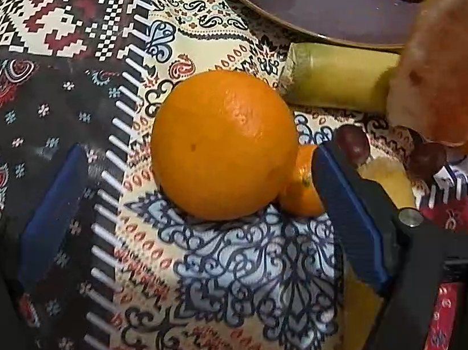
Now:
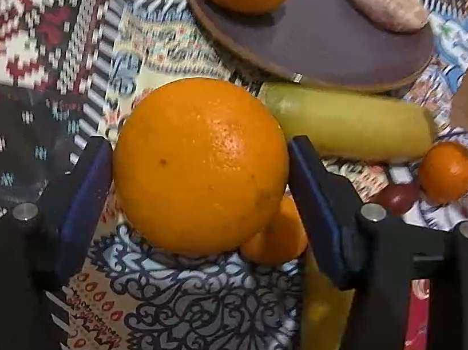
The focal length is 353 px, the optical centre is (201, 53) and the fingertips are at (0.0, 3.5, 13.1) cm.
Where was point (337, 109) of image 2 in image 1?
[358, 64]
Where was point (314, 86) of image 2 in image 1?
[336, 44]
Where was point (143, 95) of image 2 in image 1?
[178, 60]
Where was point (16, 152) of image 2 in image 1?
[60, 116]
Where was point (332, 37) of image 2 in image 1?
[349, 5]
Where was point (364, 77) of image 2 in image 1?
[381, 37]
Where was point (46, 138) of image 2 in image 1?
[89, 102]
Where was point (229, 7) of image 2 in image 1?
out of view
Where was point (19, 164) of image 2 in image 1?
[64, 127]
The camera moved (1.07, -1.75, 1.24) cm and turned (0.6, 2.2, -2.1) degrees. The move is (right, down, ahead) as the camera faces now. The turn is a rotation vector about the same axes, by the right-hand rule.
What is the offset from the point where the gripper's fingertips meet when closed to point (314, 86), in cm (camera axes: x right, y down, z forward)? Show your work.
Match in image 1: (336, 44)
Lens distortion: small
Corrected for the turn = (336, 44) rotated by (-0.6, -2.2, 2.1) degrees = (321, 52)
Parallax in y = 52 − 86 = -34 px
Pixels from centre = 52 − 53 = -1 px
Depth = (focal length × move down − pixels from centre × move ahead) ÷ parallax = (353 × (-1.75) − (-1) × 1.24) ÷ (-34) = (-617.75 − (-1.24)) ÷ (-34) = -616.51 ÷ (-34) = 18.1 cm
Right of the camera ≈ 6.0 cm
Down from the camera ≈ 1.8 cm
From the fingertips = (right, down, depth) − fingertips = (6.0, 1.8, 18.1) − (0.0, 3.5, 13.1) = (6.0, -1.7, 5.0) cm
Would the fingertips close on that exact spot? no
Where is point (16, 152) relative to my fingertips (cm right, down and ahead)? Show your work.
Match in image 1: (60, 116)
Lens distortion: too large to triangulate
Depth by eye ≈ 14.9 cm
Right of the camera ≈ -9.0 cm
Down from the camera ≈ 4.8 cm
From the fingertips = (right, down, depth) − fingertips = (-9.0, 4.8, 14.9) − (0.0, 3.5, 13.1) = (-9.0, 1.3, 1.8) cm
Would the fingertips close on that exact spot? no
